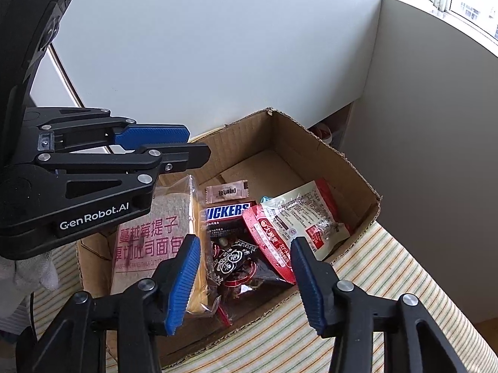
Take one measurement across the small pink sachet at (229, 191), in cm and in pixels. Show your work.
Actual size ≈ 4.8 cm
Endpoints: (206, 195), (248, 188)
Apparent size = sqrt((248 - 206)^2 + (195 - 188)^2) = 43 px
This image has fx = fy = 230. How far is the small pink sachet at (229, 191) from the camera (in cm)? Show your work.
Distance from the camera = focal length * actual size / apparent size = 230 * 4.8 / 43 = 25.7 cm
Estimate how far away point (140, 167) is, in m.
0.11
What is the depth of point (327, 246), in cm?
19.5
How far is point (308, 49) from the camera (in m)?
0.33
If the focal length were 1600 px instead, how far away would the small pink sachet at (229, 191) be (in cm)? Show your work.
Distance from the camera = focal length * actual size / apparent size = 1600 * 4.8 / 43 = 178.6 cm
